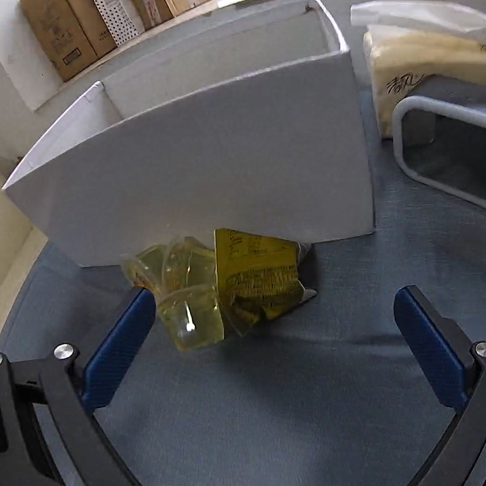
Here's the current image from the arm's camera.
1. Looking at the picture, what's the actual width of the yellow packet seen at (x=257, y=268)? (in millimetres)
48 mm
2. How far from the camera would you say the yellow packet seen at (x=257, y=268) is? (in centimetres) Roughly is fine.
15 cm
